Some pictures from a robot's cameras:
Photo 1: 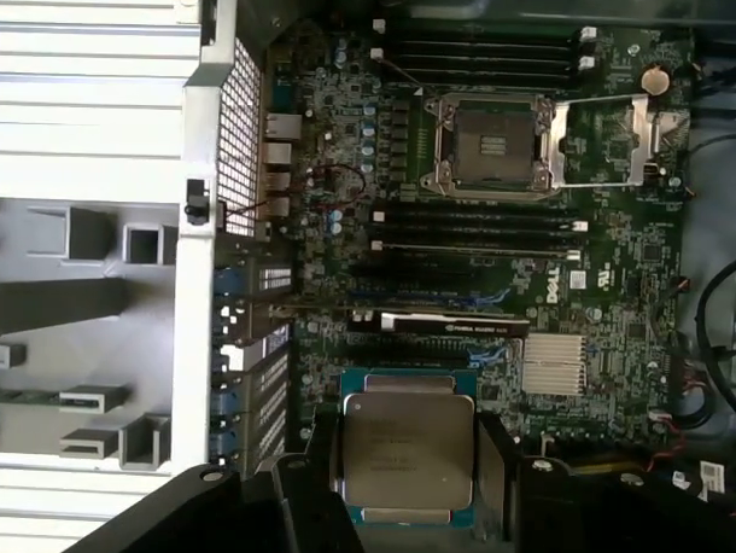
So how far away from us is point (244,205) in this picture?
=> 29.6 cm
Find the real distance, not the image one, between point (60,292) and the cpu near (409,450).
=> 26.8 cm
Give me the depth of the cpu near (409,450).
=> 15.5 cm
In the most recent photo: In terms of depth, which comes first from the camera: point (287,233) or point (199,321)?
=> point (199,321)
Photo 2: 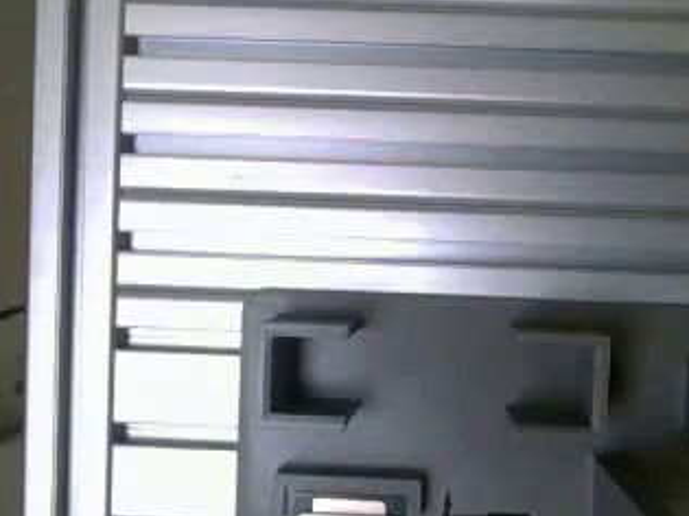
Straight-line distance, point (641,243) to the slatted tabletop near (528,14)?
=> 10.3 cm
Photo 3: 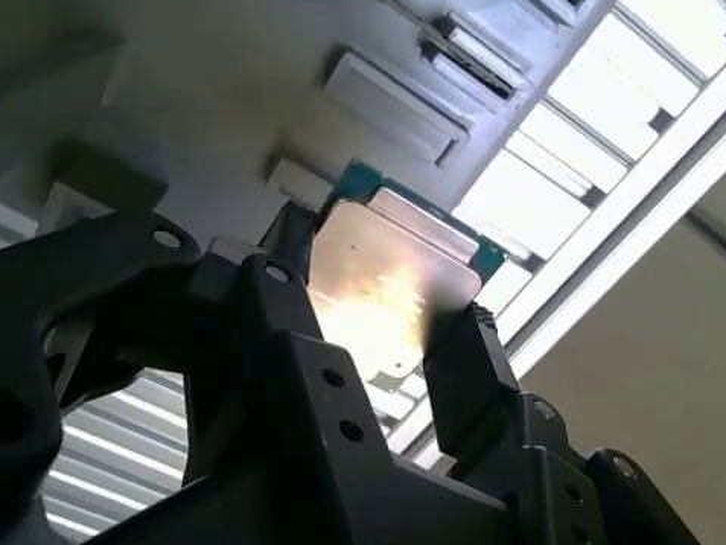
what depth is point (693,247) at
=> 118.8 cm
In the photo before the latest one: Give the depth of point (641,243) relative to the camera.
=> 34.2 cm
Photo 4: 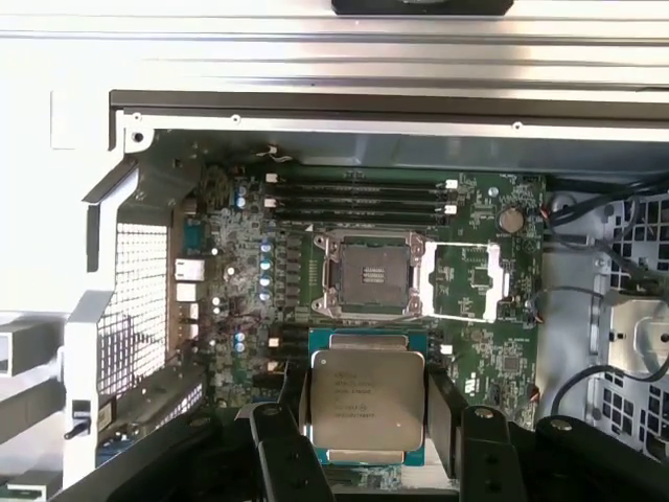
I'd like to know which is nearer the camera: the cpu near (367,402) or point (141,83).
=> the cpu near (367,402)
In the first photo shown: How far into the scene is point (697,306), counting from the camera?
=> 35.6 cm
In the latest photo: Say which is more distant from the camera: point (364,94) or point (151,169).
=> point (151,169)
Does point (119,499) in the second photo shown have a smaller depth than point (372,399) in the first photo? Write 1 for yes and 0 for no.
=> 0
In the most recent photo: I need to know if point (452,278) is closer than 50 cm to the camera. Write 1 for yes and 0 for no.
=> 1
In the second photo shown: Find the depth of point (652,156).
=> 34.1 cm
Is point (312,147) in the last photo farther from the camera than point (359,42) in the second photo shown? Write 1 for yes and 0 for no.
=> 0
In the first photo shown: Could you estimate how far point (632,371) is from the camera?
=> 35.2 cm
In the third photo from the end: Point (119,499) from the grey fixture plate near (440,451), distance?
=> 13.6 cm
